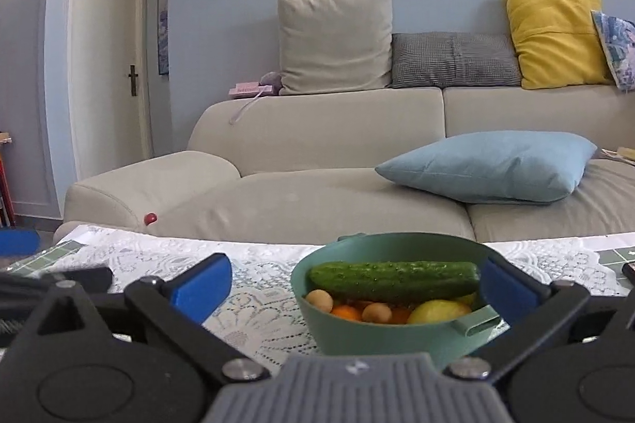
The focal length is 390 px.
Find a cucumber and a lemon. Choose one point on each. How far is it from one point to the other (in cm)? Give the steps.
Cucumber: at (395, 279), depth ≈ 33.2 cm
Lemon: at (436, 311), depth ≈ 29.5 cm
Offset in the image plane ≈ 3.6 cm
Depth offset = 33.2 − 29.5 = 3.7 cm
Distance = √(offset in the image plane² + depth offset²) = √(3.6² + 3.7²) = 5.2 cm
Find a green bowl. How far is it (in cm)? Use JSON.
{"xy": [364, 329], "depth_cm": 25.0}
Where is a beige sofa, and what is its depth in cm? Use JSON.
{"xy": [322, 138], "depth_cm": 137.5}
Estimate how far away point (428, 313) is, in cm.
29.6
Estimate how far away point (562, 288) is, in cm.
8.2
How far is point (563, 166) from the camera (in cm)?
68.1
